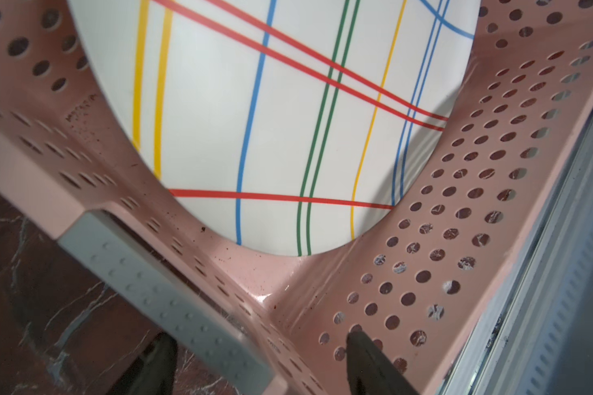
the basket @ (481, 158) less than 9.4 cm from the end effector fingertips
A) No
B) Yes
A) No
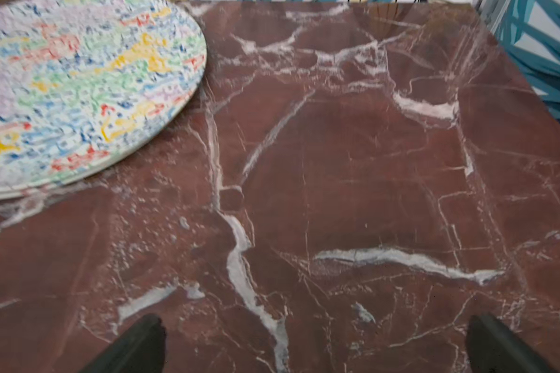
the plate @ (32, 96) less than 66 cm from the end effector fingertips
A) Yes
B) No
A) Yes
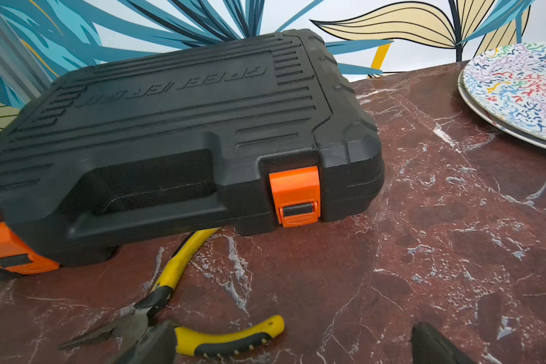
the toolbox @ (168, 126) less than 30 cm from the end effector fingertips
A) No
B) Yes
B) Yes
